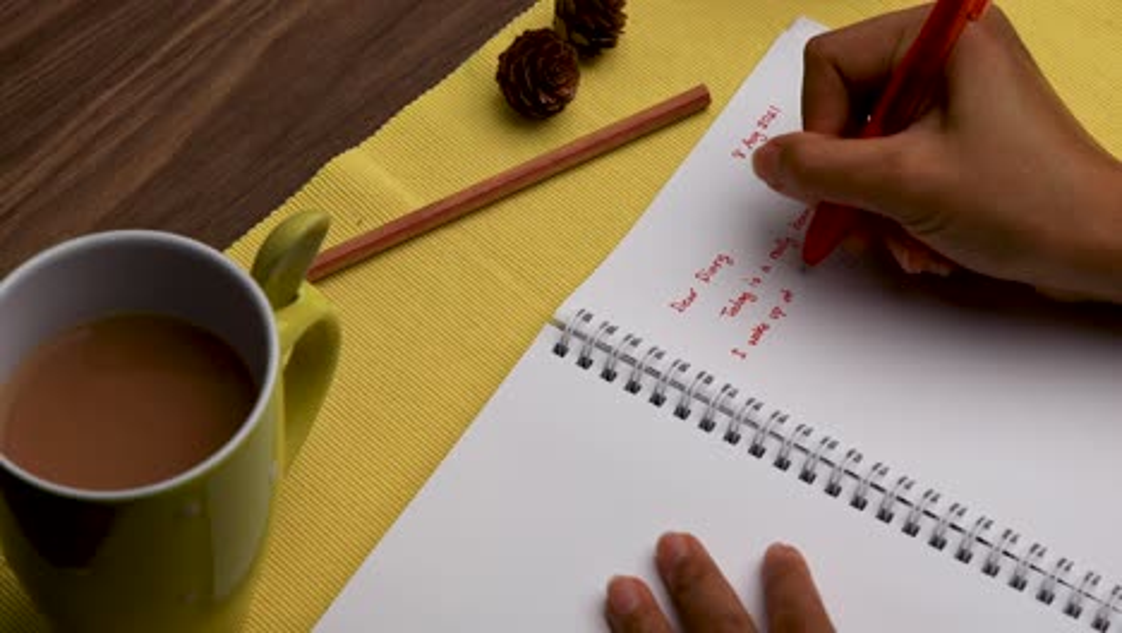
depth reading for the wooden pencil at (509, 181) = 80.1 cm.
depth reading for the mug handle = 65.0 cm.
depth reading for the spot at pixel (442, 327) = 77.1 cm.
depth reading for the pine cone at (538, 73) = 81.3 cm.
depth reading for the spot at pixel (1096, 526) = 74.1 cm.
